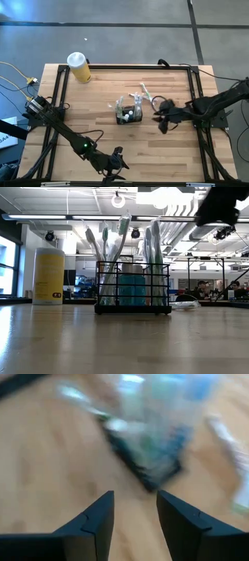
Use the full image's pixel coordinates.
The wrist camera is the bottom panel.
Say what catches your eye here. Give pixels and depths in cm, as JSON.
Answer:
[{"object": "caddy", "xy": [152, 460], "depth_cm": 21.6}]

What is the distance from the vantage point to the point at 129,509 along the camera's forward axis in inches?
11.51

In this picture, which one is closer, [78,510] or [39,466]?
[78,510]

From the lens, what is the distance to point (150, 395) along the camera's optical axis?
144 millimetres

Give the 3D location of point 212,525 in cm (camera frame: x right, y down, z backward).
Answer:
(3.2, 2.1, -6.2)

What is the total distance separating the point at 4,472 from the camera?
39.8 centimetres

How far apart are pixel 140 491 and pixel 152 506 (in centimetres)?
3.5

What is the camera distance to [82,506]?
0.315 meters

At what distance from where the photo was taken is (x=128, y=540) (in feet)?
0.889

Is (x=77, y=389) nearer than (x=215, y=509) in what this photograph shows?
No

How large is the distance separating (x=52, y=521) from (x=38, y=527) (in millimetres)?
32

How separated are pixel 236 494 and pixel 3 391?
681 mm

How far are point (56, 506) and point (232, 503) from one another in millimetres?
310

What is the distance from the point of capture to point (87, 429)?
39.6 centimetres

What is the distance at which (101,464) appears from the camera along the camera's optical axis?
346 mm

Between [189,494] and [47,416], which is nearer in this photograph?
[189,494]

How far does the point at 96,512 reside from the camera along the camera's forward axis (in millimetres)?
73

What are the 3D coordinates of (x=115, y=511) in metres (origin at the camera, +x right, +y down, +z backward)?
(-0.015, 0.079, -0.296)
